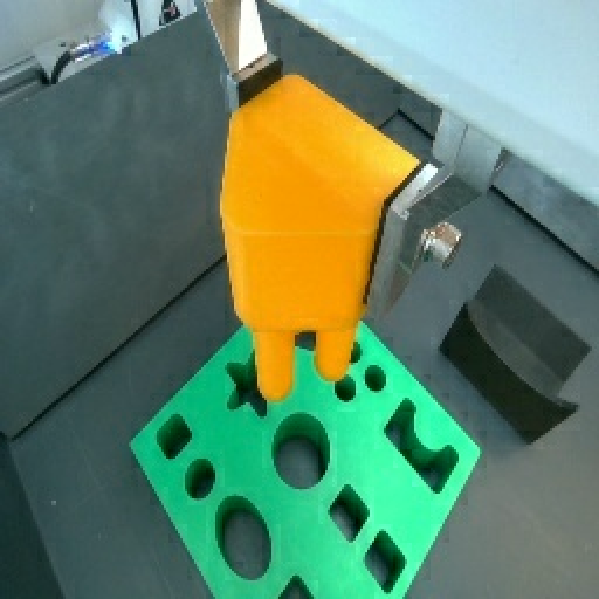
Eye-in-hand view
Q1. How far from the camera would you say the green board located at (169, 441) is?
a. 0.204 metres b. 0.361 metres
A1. b

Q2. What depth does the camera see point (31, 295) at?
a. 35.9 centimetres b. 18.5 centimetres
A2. a

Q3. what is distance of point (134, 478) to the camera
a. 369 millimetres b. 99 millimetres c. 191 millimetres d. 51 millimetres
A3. a

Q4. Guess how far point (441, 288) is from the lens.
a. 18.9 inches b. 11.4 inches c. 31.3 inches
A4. a

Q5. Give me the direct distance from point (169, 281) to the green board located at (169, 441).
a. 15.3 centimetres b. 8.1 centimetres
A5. a

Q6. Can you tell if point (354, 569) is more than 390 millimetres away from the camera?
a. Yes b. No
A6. b

